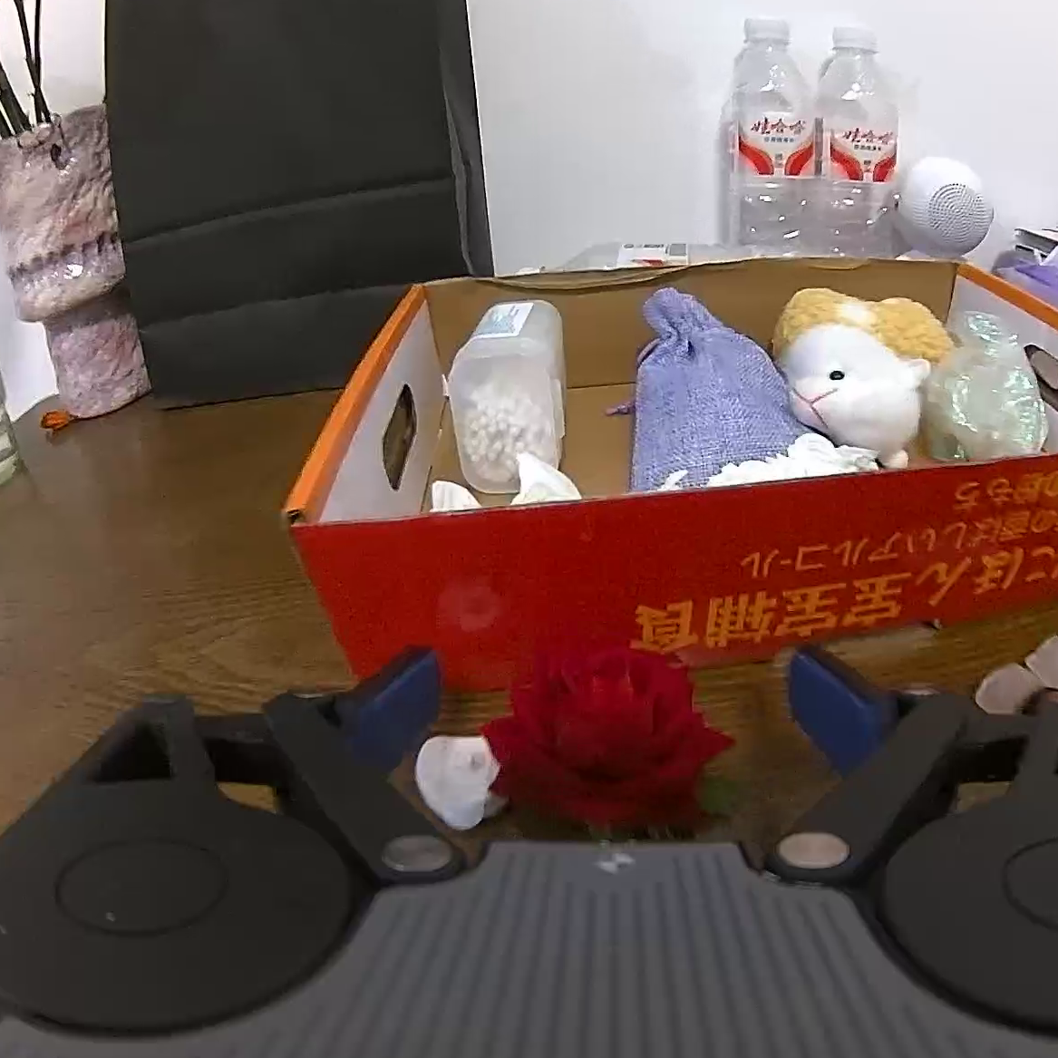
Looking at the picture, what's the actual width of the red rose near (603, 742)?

Probably around 5cm.

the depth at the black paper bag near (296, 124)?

Its depth is about 33cm.

